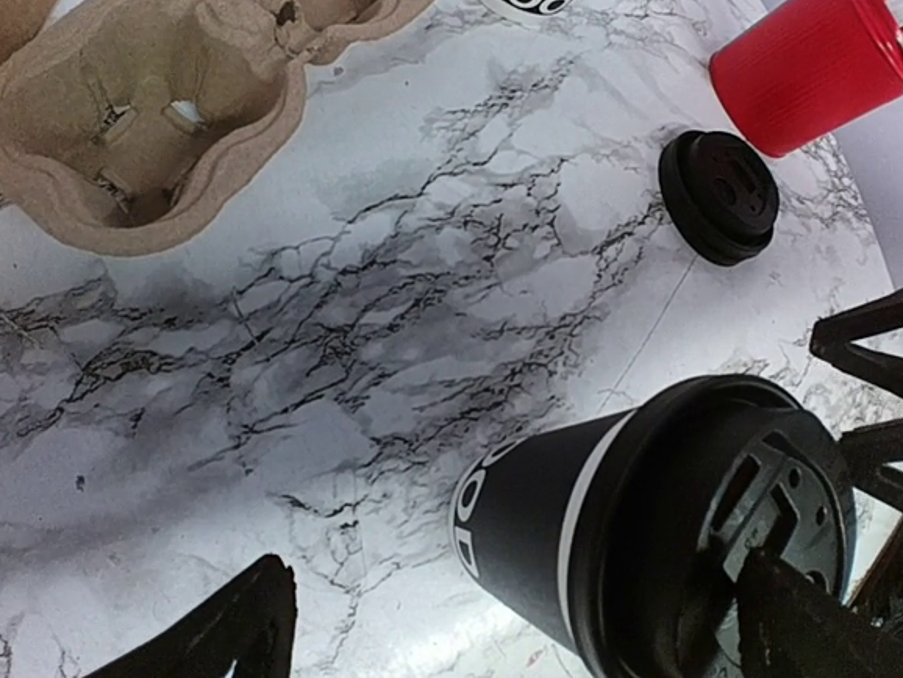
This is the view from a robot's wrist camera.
- the smooth plastic lid at pixel (720, 189) distance (gripper tips): 0.264 m
- the red cup at pixel (828, 57) horizontal side vs hand: right
- the red cup at pixel (828, 57) ahead of fingertips along the tool axis: 0.273 m
- Hand cam up/down from the gripper's centerline for the red cup at pixel (828, 57): up
